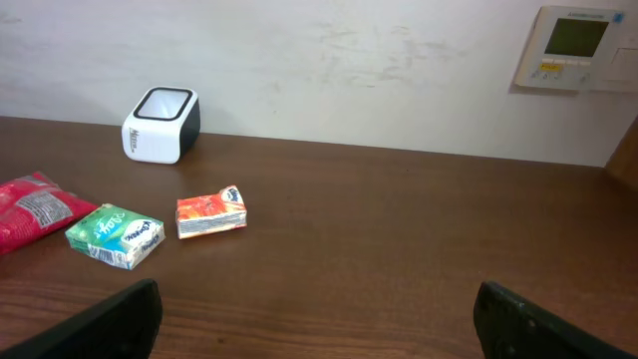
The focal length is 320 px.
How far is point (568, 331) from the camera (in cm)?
6.4
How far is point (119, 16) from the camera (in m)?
0.535
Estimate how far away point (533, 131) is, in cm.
61.0
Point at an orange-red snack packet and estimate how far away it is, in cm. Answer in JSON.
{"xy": [211, 213], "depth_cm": 35.7}
